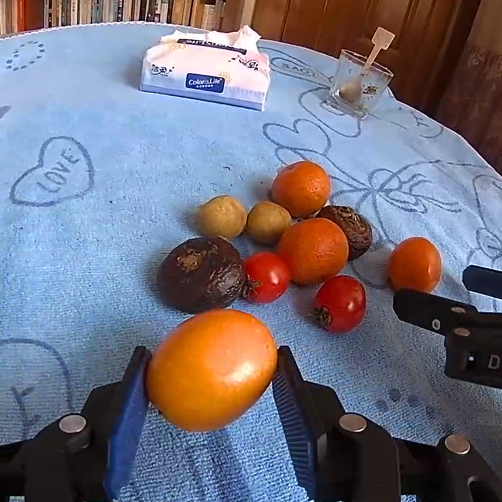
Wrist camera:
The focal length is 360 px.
Which is nearer to us in this shot, the tissue pack at (212, 66) or the big yellow-orange fruit at (212, 369)? Answer in JSON.
Answer: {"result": "big yellow-orange fruit"}
how wide the big yellow-orange fruit at (212, 369) is in millimeters? Answer in JSON.
Answer: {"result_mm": 42}
depth from camera for the tangerine at (311, 246)
(in millimeters) Answer in JSON.
Answer: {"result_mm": 178}
